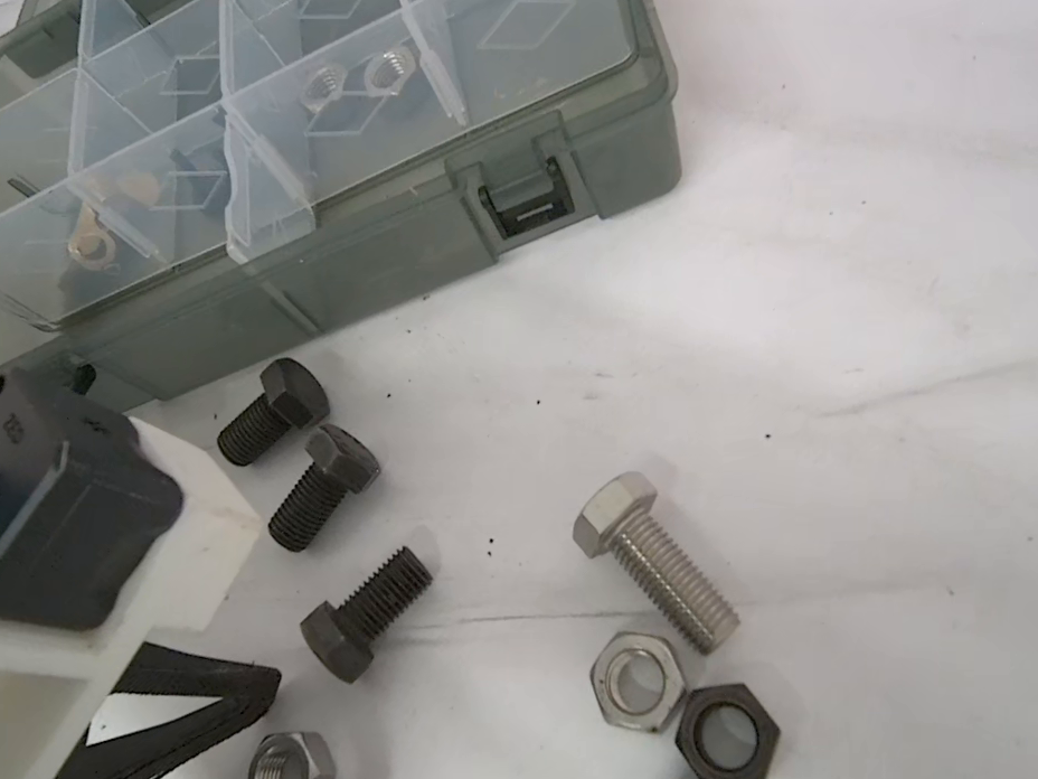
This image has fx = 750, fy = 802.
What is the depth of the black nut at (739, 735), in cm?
18.4
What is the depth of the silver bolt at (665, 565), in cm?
19.3
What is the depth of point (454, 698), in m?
0.232
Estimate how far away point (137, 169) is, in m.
0.285
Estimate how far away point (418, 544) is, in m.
0.254
